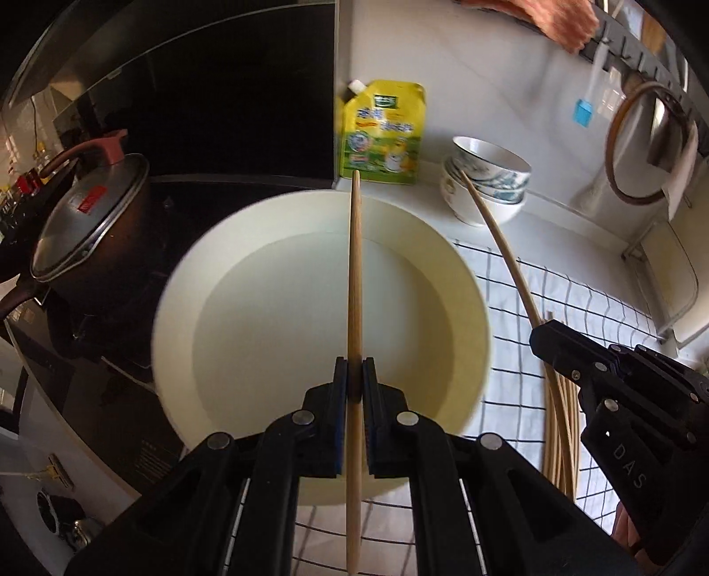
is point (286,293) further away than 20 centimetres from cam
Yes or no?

Yes.

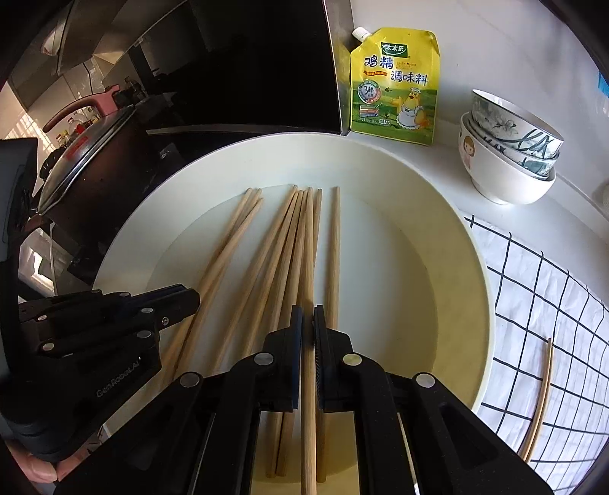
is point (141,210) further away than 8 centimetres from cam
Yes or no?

Yes.

